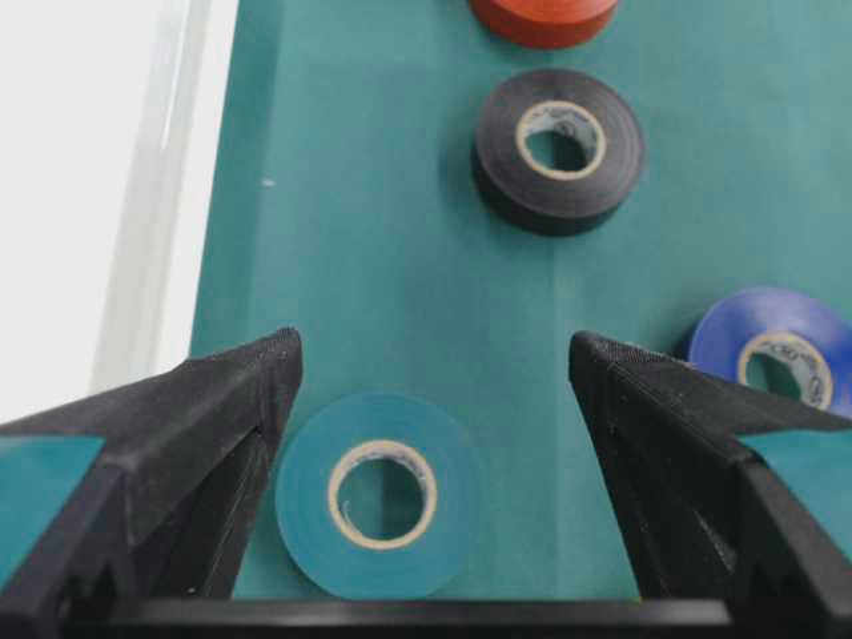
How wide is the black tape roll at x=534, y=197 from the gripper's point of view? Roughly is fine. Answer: Around 3 inches.
